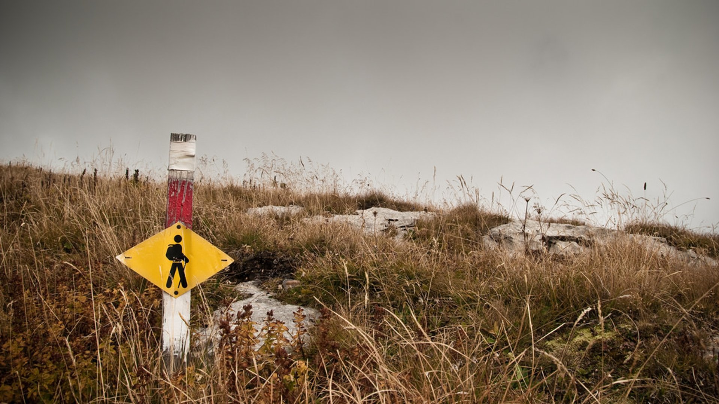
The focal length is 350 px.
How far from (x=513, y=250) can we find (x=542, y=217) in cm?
252

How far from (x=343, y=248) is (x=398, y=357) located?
2.04m

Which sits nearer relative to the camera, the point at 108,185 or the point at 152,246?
the point at 152,246

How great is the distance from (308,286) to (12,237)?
3.58 meters

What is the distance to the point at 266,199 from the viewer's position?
7422 mm

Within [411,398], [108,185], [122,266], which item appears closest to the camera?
[411,398]

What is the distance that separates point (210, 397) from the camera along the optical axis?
160 cm

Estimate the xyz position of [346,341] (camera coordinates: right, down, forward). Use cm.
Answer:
(-8, 86, 218)

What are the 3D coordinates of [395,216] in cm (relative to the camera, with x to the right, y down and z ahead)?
(68, 26, 667)

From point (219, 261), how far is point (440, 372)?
1419mm

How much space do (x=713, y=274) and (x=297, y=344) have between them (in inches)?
125

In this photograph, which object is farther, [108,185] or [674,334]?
[108,185]

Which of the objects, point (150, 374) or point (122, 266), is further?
point (122, 266)

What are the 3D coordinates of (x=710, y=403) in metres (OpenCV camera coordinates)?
(1.64, 0.94, 1.65)

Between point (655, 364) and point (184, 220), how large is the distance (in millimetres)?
2769

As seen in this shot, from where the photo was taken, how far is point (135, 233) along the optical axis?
4176 mm

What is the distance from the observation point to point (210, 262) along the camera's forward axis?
2.15m

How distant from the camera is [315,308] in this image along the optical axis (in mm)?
3006

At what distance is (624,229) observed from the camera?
13.6ft

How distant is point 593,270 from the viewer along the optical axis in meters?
2.74

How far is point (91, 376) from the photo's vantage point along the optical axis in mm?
1928

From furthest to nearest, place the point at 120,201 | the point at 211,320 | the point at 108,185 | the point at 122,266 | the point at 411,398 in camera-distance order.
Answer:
the point at 108,185, the point at 120,201, the point at 122,266, the point at 211,320, the point at 411,398

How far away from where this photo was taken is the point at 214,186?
7.63 m
